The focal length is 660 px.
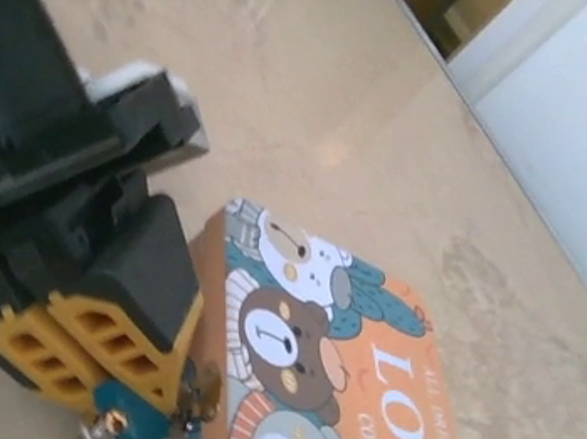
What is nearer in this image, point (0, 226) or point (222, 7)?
point (0, 226)

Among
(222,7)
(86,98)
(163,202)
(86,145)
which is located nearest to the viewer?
(86,145)

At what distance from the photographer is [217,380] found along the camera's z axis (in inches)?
8.83

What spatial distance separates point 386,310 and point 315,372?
0.220 feet

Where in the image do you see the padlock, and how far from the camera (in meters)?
(120, 404), 0.199 meters

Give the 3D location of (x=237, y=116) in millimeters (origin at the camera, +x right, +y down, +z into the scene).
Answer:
(-39, -71, 461)

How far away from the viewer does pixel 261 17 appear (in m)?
0.56

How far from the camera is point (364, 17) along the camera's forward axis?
683 mm

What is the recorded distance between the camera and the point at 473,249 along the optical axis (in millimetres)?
544

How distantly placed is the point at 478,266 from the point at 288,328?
31.1cm

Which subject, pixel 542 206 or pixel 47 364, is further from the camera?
pixel 542 206

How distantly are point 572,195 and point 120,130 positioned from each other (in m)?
0.65

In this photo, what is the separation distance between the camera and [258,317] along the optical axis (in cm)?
25.0

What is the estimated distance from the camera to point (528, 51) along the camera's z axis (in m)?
0.75

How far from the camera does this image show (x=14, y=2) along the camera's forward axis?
6.50 inches

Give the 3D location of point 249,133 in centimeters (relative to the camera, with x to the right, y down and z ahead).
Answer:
(-3.1, -5.9, 45.9)

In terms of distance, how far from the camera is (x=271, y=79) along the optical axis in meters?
0.52

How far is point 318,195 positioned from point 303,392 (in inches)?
9.24
